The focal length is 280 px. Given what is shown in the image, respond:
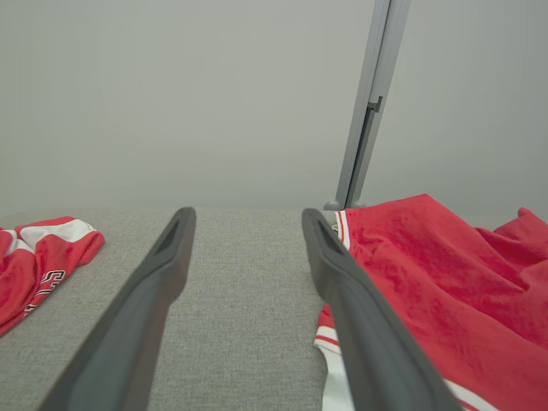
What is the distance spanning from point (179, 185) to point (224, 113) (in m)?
0.213

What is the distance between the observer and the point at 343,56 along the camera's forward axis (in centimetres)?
57.9

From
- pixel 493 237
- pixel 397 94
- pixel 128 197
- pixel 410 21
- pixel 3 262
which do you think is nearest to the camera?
pixel 3 262

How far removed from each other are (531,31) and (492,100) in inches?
5.95

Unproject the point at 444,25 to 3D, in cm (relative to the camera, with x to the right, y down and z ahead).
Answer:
(34.5, -36.5, 56.6)

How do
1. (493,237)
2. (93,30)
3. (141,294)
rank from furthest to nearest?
(93,30) > (493,237) > (141,294)

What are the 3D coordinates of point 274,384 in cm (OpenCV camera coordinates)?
(0.0, 12.1, 19.0)

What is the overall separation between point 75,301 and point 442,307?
315 mm

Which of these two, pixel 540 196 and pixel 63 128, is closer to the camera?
pixel 63 128

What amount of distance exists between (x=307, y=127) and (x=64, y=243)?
0.519m

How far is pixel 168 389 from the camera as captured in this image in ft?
0.592

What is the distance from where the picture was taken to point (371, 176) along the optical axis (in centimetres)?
71.7

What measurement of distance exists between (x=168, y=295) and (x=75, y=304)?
8.71 inches

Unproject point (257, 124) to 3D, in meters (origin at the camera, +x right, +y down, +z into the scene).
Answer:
(-0.038, -0.181, 0.628)

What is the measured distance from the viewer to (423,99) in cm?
63.5

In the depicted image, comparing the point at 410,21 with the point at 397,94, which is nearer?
the point at 410,21

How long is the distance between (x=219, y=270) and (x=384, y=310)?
0.768ft

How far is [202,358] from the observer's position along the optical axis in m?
0.200

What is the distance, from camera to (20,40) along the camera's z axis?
0.498 metres

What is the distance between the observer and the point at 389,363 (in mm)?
56

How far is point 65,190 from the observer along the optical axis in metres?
0.659

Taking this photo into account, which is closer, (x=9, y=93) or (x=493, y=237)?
(x=493, y=237)

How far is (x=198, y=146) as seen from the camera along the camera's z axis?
64.0 centimetres
